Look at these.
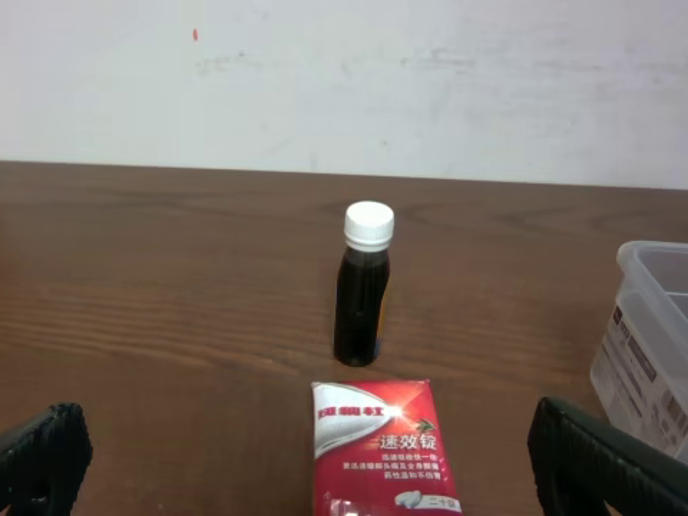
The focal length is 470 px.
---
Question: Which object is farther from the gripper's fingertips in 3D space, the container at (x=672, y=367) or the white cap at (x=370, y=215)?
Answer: the container

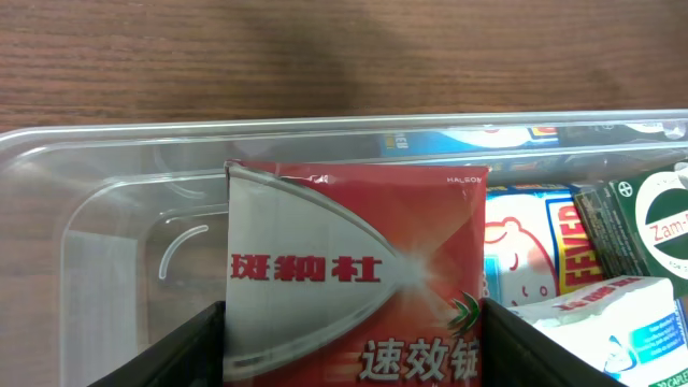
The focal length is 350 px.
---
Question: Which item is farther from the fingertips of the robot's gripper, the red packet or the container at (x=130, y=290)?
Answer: the container

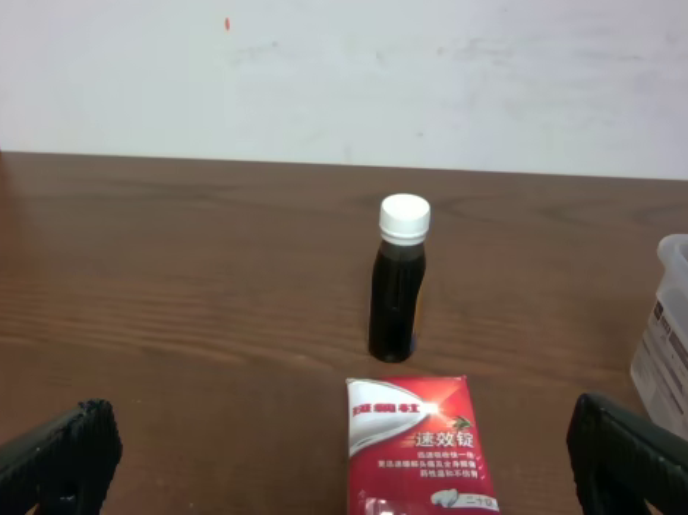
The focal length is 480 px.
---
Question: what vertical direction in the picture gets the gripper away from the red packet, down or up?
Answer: up

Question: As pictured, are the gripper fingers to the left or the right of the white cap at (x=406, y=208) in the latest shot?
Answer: left

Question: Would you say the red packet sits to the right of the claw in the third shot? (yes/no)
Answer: yes

